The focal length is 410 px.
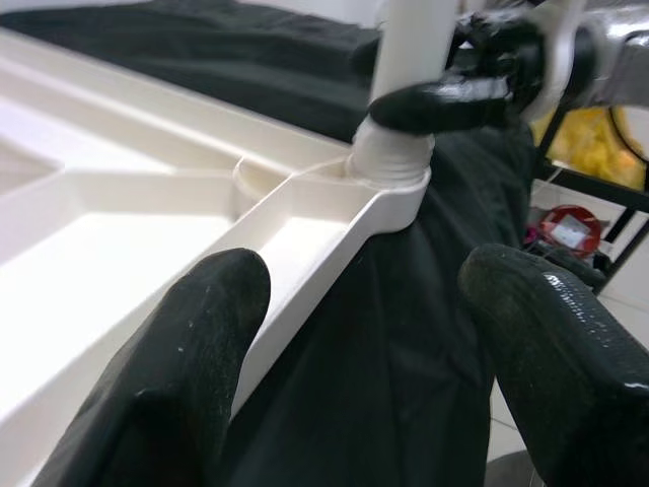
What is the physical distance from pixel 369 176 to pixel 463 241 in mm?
88

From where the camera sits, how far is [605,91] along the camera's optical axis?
24.4 centimetres

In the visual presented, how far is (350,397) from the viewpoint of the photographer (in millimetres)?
195

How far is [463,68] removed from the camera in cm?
23.5

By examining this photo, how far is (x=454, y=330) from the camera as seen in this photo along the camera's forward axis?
235 mm

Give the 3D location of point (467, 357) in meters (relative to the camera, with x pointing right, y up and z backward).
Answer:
(0.077, -0.062, -0.224)

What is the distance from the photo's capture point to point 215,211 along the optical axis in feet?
0.833

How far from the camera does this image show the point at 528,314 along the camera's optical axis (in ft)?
0.235

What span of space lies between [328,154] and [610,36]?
0.179 meters

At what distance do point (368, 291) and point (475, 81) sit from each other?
0.428 ft

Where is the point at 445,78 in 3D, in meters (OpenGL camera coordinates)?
(0.064, 0.089, -0.222)

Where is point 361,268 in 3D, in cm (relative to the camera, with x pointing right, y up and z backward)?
(2.2, -1.6, -26.0)

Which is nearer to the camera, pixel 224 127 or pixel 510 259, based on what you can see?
pixel 510 259

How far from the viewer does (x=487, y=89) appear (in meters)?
0.217

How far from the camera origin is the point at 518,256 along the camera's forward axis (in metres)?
0.084

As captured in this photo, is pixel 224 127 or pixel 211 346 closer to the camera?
pixel 211 346

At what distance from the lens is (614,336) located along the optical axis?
6.1 centimetres

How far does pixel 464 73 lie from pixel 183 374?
0.740 ft

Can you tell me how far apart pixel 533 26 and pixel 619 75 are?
6.3 cm

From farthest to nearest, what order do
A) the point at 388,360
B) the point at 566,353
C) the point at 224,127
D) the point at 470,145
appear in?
the point at 470,145 > the point at 224,127 > the point at 388,360 > the point at 566,353

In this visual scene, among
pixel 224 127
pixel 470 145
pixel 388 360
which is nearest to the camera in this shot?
pixel 388 360

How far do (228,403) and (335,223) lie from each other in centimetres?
18.9

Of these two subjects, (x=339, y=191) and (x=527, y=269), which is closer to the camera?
(x=527, y=269)
